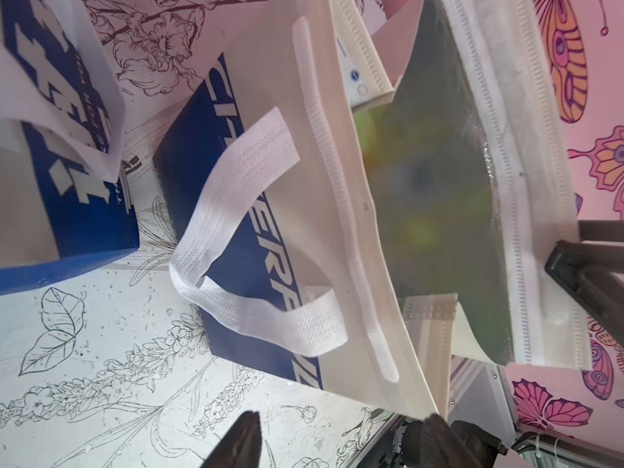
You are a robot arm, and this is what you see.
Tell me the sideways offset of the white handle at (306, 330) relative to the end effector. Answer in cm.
Around 1.8 cm left.
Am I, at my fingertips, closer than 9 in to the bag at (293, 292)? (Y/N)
Y.
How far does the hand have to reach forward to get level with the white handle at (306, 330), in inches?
Around 2.4 in forward.
